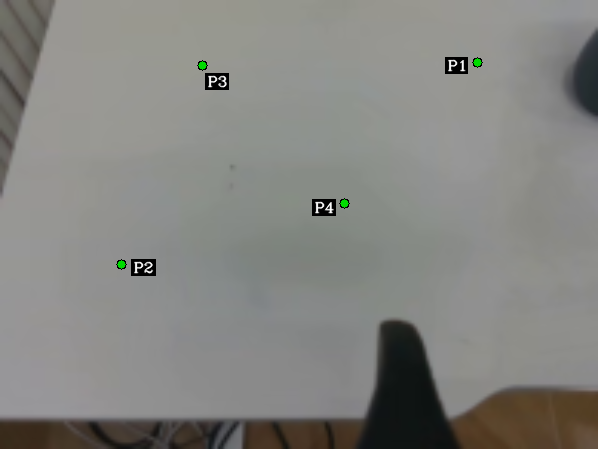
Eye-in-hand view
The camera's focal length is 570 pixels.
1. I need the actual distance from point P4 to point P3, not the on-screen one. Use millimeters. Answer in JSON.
{"result_mm": 223}
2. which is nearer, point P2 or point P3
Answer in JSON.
{"result": "point P2"}
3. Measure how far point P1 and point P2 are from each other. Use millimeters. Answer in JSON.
{"result_mm": 409}
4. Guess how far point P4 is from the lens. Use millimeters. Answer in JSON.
{"result_mm": 529}
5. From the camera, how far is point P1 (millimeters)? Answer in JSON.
{"result_mm": 599}
